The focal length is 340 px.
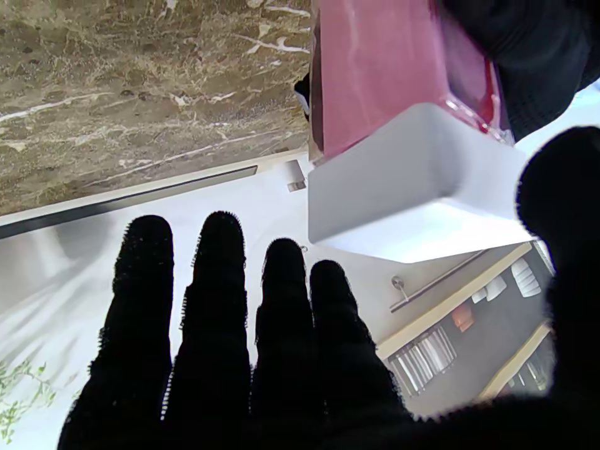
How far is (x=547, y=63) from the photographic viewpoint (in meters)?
0.139

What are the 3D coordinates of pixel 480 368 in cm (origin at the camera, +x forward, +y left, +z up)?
(76.4, -39.8, -31.7)

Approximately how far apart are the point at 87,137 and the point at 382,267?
1.953 feet

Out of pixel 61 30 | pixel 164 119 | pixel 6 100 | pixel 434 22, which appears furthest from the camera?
pixel 164 119

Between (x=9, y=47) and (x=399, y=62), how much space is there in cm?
26.1

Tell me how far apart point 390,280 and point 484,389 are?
313 millimetres

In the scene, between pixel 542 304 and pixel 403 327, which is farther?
pixel 542 304

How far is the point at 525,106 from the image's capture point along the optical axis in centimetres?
15.8

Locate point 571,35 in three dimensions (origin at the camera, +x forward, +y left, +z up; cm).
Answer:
(13.7, -10.8, 7.5)

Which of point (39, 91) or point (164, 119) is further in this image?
point (164, 119)

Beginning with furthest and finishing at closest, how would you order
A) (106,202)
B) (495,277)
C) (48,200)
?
1. (495,277)
2. (106,202)
3. (48,200)

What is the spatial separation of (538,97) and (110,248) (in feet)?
1.896

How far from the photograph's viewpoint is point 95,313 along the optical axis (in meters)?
0.509

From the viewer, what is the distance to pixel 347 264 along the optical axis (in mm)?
713

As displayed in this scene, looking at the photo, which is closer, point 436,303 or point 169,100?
point 169,100

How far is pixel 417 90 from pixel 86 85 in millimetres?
289

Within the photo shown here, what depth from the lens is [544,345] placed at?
0.880 meters

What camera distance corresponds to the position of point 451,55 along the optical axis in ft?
0.371

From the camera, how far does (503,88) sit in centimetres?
14.7

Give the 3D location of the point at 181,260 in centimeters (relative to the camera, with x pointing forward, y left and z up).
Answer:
(59.2, 20.8, -6.2)

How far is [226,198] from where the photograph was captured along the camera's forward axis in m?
0.667

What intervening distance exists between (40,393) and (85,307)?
4.77 inches

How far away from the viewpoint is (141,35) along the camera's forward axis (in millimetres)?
261
